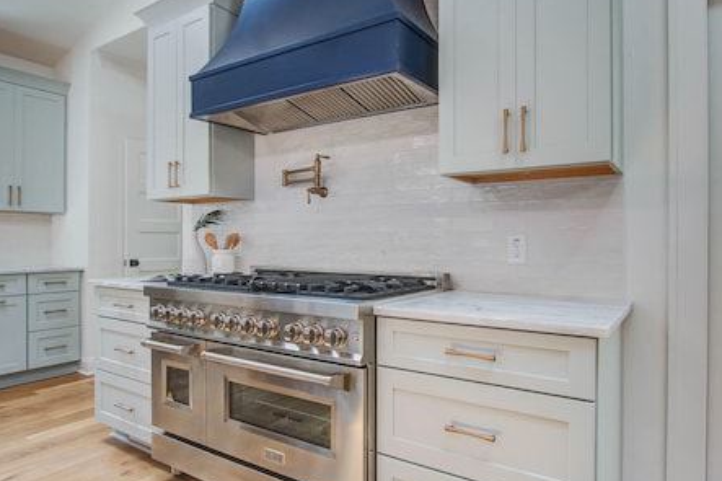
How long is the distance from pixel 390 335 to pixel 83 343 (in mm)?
3749

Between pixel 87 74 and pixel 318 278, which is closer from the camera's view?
pixel 318 278

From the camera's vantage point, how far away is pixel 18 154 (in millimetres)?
4244

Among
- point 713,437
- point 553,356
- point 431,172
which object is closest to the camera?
point 553,356

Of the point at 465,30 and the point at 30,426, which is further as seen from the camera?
the point at 30,426

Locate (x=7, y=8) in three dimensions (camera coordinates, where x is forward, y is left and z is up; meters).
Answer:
(3.97, 2.75, 1.80)

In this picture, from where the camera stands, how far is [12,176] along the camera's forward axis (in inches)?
166

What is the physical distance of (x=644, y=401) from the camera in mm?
1740

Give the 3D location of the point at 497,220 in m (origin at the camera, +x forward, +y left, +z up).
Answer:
(2.09, -0.61, 0.08)

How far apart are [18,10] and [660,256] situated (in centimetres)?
481

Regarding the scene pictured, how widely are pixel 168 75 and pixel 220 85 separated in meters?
0.77

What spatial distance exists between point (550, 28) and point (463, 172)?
1.87 ft

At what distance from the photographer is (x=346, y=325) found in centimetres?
169

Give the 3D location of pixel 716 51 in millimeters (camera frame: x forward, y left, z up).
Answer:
(1676, -1280, 679)

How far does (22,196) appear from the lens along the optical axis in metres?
4.27

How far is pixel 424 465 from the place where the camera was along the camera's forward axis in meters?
1.57

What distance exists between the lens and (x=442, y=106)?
1875 mm

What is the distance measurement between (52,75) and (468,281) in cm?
457

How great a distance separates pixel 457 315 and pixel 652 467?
1.02m

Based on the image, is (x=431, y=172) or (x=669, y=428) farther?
(x=431, y=172)

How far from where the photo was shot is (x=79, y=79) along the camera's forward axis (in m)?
4.46

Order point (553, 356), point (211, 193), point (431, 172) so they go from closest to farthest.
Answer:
point (553, 356)
point (431, 172)
point (211, 193)

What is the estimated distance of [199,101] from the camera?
2564 millimetres
